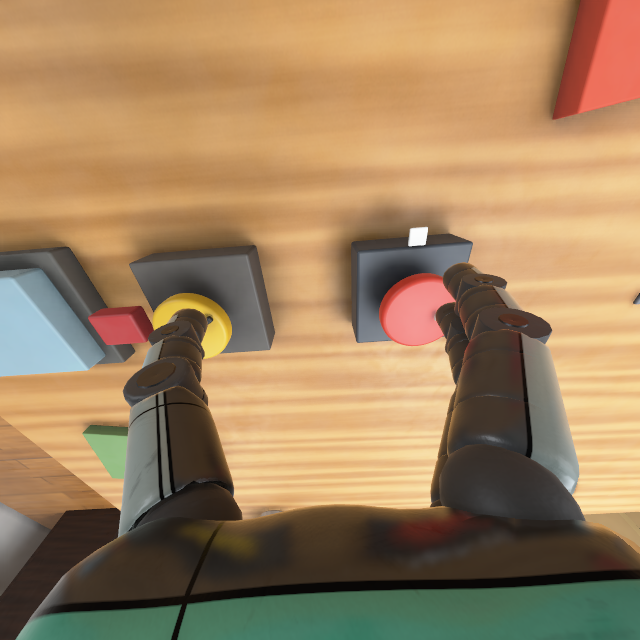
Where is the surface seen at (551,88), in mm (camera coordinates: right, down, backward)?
(195, -195, -190)

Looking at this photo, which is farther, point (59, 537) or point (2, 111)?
point (59, 537)

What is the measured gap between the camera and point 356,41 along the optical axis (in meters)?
0.175

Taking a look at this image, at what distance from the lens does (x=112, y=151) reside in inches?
8.17

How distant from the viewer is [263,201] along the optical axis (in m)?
0.230

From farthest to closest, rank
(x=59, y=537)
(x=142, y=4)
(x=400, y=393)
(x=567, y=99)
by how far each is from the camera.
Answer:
1. (x=59, y=537)
2. (x=400, y=393)
3. (x=567, y=99)
4. (x=142, y=4)

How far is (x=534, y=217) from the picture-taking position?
0.795 ft

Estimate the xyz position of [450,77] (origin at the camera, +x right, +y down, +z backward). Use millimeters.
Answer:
(108, -200, -186)

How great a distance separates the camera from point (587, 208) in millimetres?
239

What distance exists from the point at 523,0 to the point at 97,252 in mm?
439

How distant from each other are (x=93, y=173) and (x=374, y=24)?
27.5cm

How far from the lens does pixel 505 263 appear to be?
0.879ft

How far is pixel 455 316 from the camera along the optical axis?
4.58 inches

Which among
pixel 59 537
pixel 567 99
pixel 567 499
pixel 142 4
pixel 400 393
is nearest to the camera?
pixel 567 499

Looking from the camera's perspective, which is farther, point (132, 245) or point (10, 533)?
point (10, 533)

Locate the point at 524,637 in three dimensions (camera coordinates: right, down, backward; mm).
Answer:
(18, 28, -20)

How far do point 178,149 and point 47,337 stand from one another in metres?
0.246

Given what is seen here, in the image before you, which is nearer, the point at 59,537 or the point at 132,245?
the point at 132,245

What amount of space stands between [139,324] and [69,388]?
276mm

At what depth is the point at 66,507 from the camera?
2237 mm

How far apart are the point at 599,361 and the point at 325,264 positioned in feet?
1.497

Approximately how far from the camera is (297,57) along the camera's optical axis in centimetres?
17.9

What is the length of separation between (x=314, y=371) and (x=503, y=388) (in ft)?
1.035
